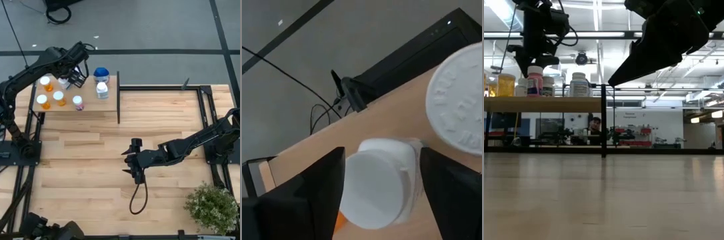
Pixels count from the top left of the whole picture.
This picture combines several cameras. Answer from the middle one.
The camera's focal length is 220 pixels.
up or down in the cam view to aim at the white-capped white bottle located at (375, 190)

down

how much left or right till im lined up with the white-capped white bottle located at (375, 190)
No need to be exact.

6 mm left

